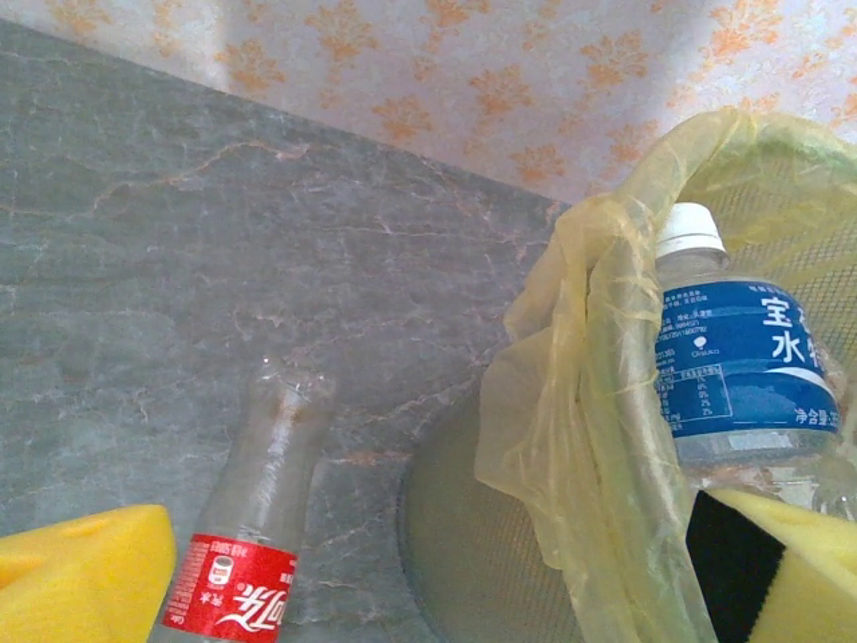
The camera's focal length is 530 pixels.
Would turning the camera left swing it toward or away from the white cap seen at (691, 228)?
[A] toward
[B] away from
=> [B] away from
Advising a photographer using on-camera flash on two matching objects: which risks being underexposed, the blue-labelled bottle seen at (747, 401) or the red-labelled bottle seen at (228, 595)?
[A] the blue-labelled bottle
[B] the red-labelled bottle
=> [B] the red-labelled bottle
To centre the blue-labelled bottle seen at (747, 401) by trimming the frame, which side should I trim, left or right?
[A] left
[B] right
=> [A] left
If I'm facing the camera, should I look to my right or left of the white cap seen at (691, 228) to find the red-labelled bottle seen at (228, 595)?
[A] right
[B] left
=> [A] right
In pixel coordinates, is x of the red-labelled bottle seen at (228, 595) minus x of the blue-labelled bottle seen at (747, 401) positive or negative?
[A] positive
[B] negative
=> [B] negative
